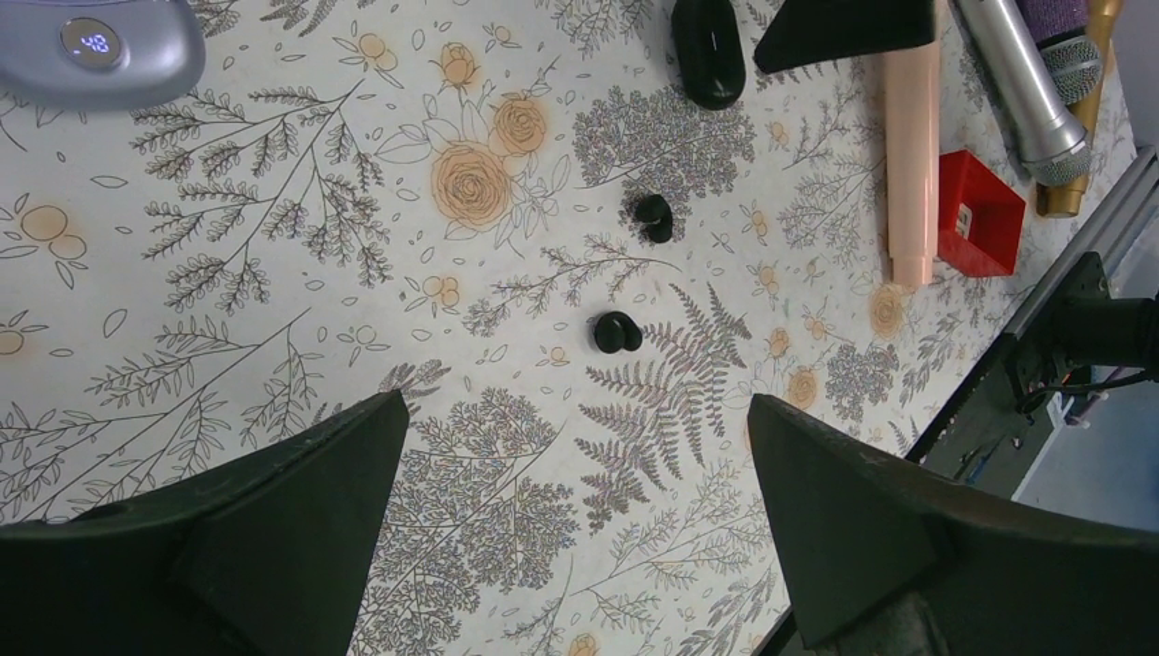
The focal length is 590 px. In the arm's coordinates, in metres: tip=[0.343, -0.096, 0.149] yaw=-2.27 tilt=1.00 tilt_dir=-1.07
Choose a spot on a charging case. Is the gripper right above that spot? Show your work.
Charging case: at (94, 53)
Spot straight below the gripper: (430, 382)
Offset right in the picture ≈ -0.118 m
Offset up in the picture ≈ 0.110 m
Picture right, in the arm's axes = (cos(yaw), sin(yaw)) = (cos(-2.27), sin(-2.27)) = (-0.644, -0.765)
Picture up, in the arm's axes = (-sin(yaw), cos(yaw)) = (0.765, -0.644)
Move = offset right × picture right + offset up × picture up = -0.118 × (-0.644, -0.765) + 0.110 × (0.765, -0.644) = (0.160, 0.019) m
Goal = tip + move = (0.343, -0.096) + (0.160, 0.019) = (0.503, -0.077) m
Distance to move = √(0.160² + 0.019²) = 0.161 m
Lined up (within 0.02 m)? 0.161 ≥ 0.02, so no
